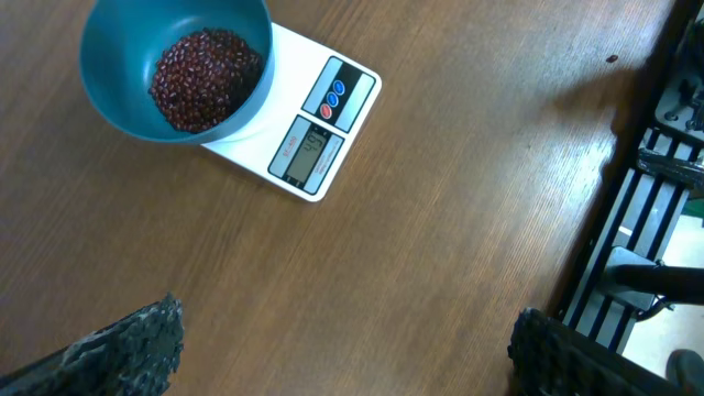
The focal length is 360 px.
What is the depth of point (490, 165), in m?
0.377
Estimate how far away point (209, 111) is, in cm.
35.1
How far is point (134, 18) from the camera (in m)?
0.332
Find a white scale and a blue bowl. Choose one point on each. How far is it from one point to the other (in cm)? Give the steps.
White scale: pixel (301, 131), depth ~ 36.7 cm
Blue bowl: pixel (133, 29), depth ~ 33.7 cm
Offset in the image plane ~ 18.2 cm
Depth offset = 36.7 - 33.7 = 3.0 cm
Total distance = sqrt(offset in the image plane**2 + depth offset**2) = sqrt(18.2**2 + 3.0**2) = 18.4 cm
